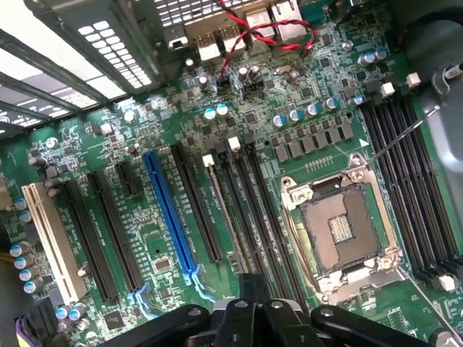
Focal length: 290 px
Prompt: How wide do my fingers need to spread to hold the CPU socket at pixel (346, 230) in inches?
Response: 3.1 in

